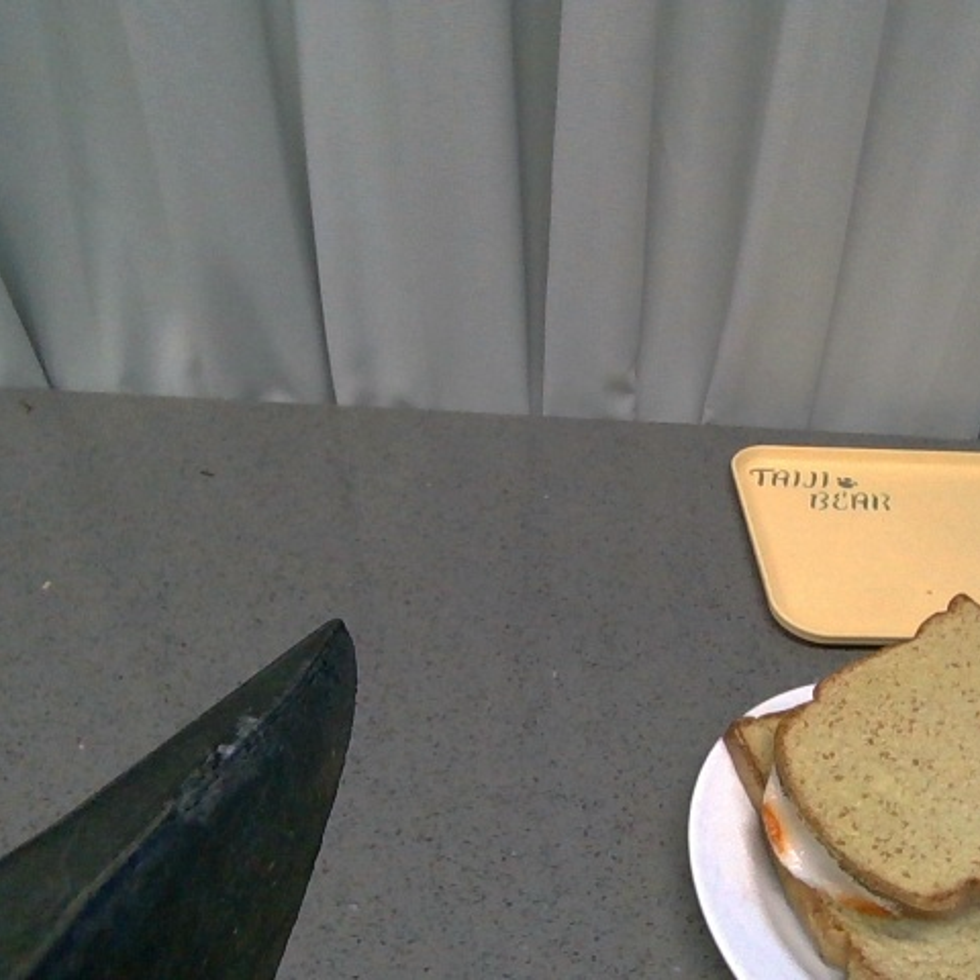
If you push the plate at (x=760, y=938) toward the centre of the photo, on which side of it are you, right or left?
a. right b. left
a. right
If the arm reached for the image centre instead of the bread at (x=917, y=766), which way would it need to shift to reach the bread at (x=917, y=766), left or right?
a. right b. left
a. right
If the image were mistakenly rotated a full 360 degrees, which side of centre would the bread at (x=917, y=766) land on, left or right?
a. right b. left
a. right
